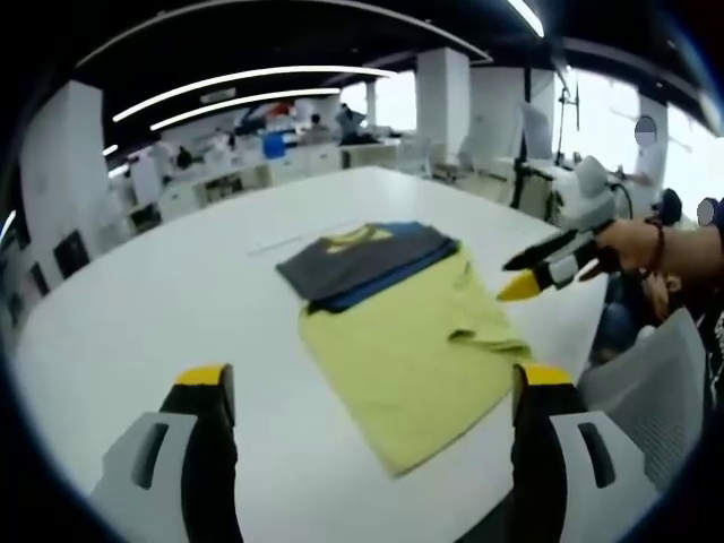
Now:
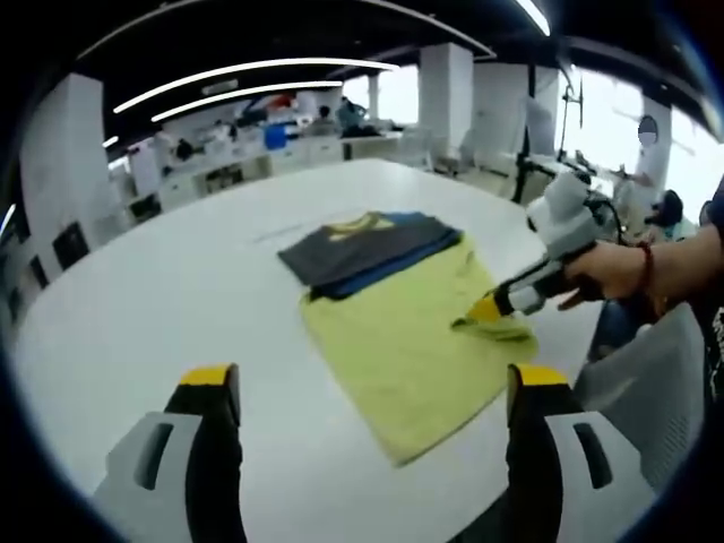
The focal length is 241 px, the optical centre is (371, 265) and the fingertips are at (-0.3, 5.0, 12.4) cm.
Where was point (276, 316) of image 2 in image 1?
[274, 329]
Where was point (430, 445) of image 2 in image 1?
[427, 455]
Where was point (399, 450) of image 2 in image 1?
[396, 461]
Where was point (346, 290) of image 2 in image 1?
[344, 303]
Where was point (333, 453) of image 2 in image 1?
[330, 463]
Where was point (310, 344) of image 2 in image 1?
[308, 358]
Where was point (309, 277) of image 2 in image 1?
[307, 291]
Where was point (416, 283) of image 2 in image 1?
[414, 295]
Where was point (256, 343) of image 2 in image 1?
[254, 355]
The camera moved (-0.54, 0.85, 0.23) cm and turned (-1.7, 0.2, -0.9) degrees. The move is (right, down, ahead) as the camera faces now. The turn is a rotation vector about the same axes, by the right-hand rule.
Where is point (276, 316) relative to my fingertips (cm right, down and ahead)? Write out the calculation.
Same point in image 1: (274, 329)
Lens distortion: small
Corrected for the turn = (274, 329) rotated by (1.7, -0.2, 0.9) degrees = (273, 320)
Parallax in y = 320 - 316 = 4 px, too small to triangulate
Depth ~ 29.9 cm
Right of the camera ~ -12.6 cm
Down from the camera ~ 6.7 cm
Offset = (right, down, depth) - fingertips = (-12.6, 6.7, 29.9) - (-0.3, 5.0, 12.4) = (-12.3, 1.7, 17.5) cm
Is that point where the fingertips would close? no
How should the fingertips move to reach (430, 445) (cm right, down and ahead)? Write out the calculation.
Same point in image 1: (427, 455)
Lens distortion: too large to triangulate
Depth ~ 16.2 cm
Right of the camera ~ 5.2 cm
Down from the camera ~ 15.6 cm
Offset = (right, down, depth) - fingertips = (5.2, 15.6, 16.2) - (-0.3, 5.0, 12.4) = (5.5, 10.6, 3.8) cm
Is that point where the fingertips would close? no
